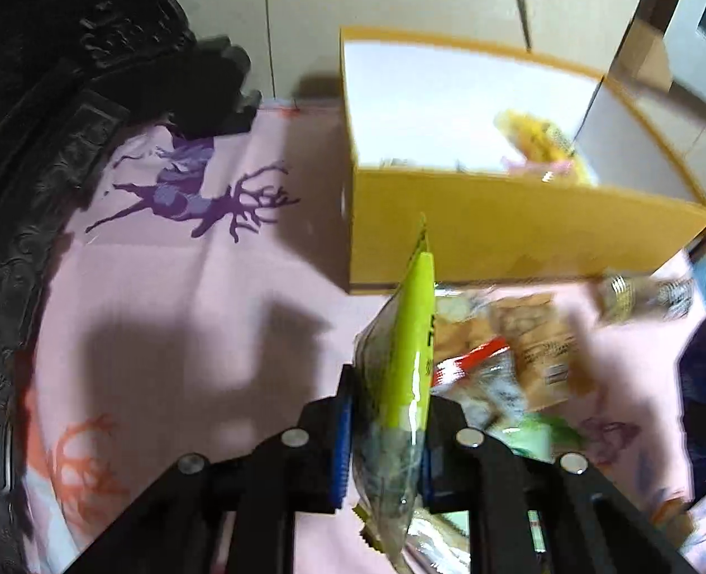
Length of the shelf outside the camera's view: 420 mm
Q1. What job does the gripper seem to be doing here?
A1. Moving small packets, perhaps into the box

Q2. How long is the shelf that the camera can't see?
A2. The shelf is 420 mm long.

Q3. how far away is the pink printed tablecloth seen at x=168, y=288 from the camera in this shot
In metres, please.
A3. 0.256 m.

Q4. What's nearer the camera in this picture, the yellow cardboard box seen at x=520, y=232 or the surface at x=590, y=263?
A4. The yellow cardboard box seen at x=520, y=232.

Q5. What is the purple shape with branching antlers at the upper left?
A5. It is a picture of a deer printed on the cloth.

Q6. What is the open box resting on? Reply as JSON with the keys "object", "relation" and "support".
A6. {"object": "open box", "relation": "on", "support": "pink cloth"}

